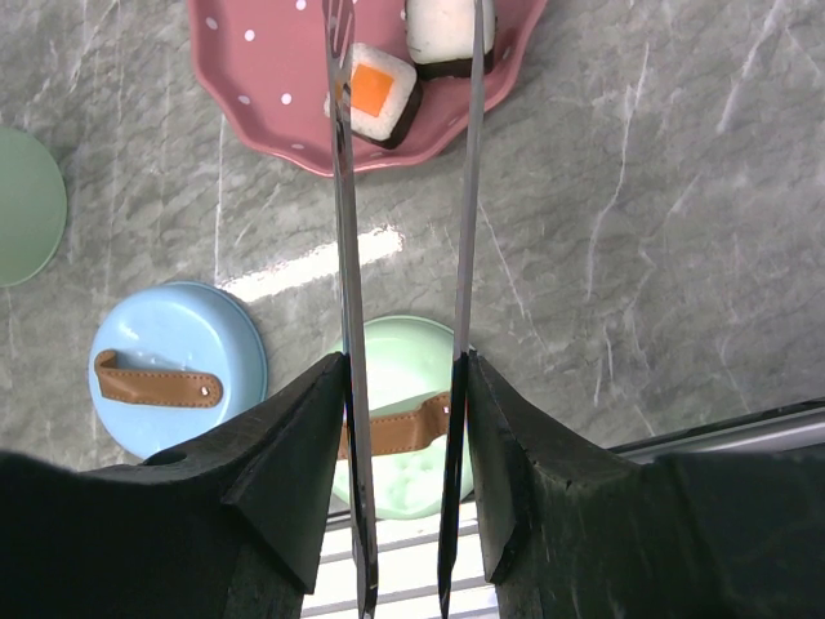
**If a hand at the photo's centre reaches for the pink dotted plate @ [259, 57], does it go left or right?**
left

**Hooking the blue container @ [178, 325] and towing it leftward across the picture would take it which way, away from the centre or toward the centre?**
away from the centre

